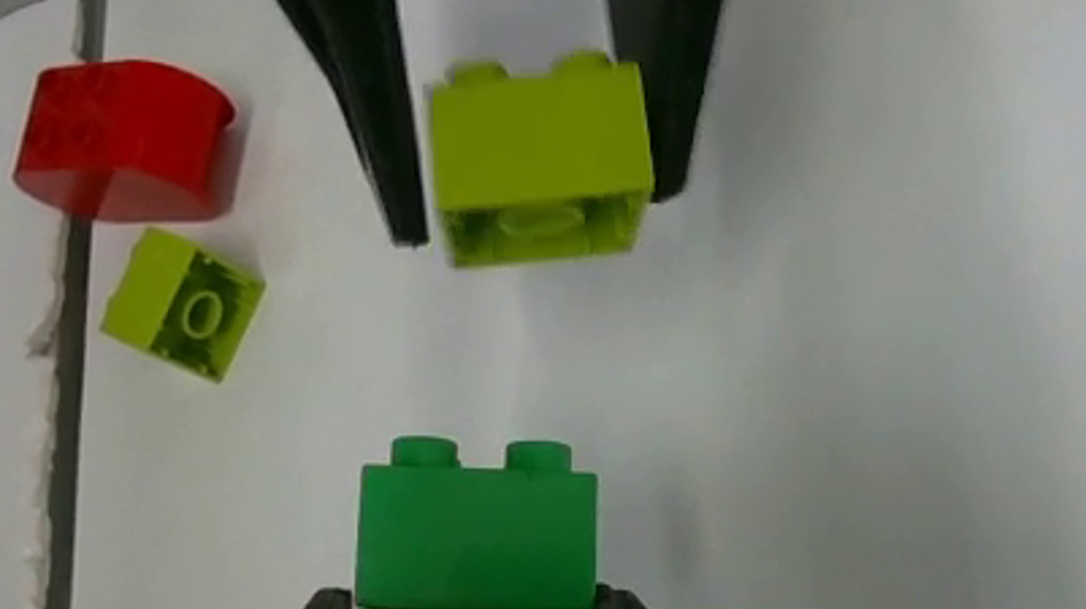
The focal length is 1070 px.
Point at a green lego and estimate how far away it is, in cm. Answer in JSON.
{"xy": [540, 155], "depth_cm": 15.2}
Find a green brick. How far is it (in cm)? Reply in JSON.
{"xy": [456, 539], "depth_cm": 13.9}
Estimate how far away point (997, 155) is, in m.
0.228
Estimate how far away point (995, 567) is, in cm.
21.2
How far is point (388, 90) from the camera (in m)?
0.148
